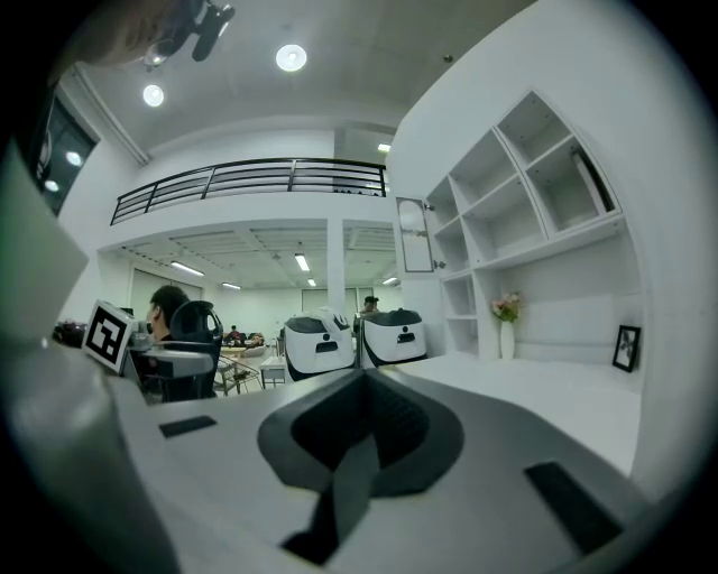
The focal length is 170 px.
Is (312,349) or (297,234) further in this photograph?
(297,234)

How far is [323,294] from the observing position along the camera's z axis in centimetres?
654.1

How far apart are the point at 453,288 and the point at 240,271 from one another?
5.916 m

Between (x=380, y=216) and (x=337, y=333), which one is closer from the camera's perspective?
(x=337, y=333)

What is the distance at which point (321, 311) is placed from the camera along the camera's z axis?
1.272 metres

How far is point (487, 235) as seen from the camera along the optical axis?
0.876m

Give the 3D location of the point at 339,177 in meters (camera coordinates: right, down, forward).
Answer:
(-0.416, -1.807, 2.551)

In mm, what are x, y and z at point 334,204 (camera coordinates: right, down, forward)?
(-413, -1137, 2238)

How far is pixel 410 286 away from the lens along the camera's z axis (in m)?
2.011

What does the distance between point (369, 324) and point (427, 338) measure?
65.8 cm

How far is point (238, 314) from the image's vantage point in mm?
5716

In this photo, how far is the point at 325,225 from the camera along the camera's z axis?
2.393m

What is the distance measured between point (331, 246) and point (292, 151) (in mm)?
2412

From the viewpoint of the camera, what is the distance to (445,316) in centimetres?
102.5

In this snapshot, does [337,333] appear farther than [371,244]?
No

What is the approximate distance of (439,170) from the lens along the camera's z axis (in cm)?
132.0

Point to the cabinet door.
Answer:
(414, 235)

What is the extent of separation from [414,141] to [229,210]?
2.639 meters
